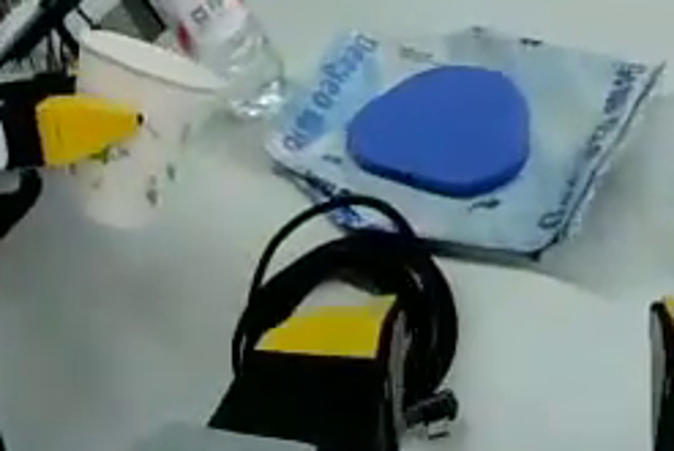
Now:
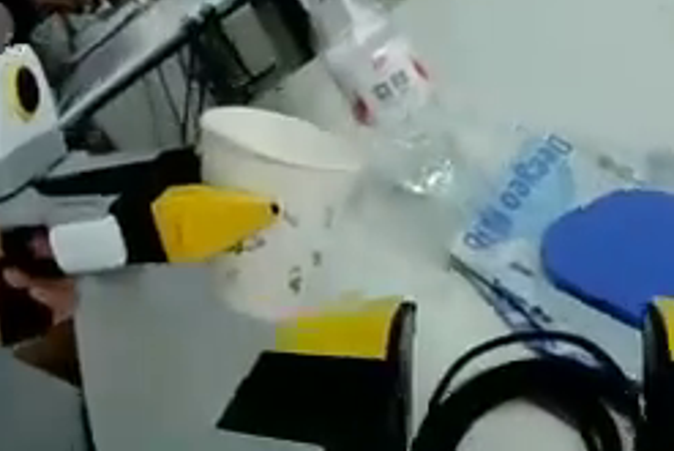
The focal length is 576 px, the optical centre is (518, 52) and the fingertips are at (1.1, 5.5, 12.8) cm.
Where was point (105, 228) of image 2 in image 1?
out of view
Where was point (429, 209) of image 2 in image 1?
[260, 127]
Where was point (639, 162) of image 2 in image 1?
[438, 46]
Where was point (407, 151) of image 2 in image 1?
[238, 76]
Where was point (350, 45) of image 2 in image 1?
out of view
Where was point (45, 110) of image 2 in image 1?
out of view
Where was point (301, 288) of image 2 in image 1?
[158, 201]
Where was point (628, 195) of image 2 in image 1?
[427, 75]
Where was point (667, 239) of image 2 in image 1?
[462, 106]
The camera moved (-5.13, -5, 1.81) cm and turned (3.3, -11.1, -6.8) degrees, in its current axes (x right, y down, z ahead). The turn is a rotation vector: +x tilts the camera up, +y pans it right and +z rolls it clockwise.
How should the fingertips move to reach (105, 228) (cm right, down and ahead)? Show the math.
Match in image 1: out of view, so can't triangulate
Depth by eye ≈ 17.4 cm
Right of the camera ≈ -16.2 cm
Down from the camera ≈ 6.9 cm
From the fingertips = (right, down, depth) - fingertips = (-16.2, 6.9, 17.4) - (1.1, 5.5, 12.8) = (-17.3, 1.4, 4.6) cm
Would closing now pinch that exact spot? no
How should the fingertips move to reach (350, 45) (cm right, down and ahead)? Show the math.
Match in image 1: out of view, so can't triangulate
Depth by eye ≈ 34.3 cm
Right of the camera ≈ -10.3 cm
Down from the camera ≈ -0.4 cm
From the fingertips = (right, down, depth) - fingertips = (-10.3, -0.4, 34.3) - (1.1, 5.5, 12.8) = (-11.4, -5.9, 21.5) cm
Would closing now pinch that exact spot? no
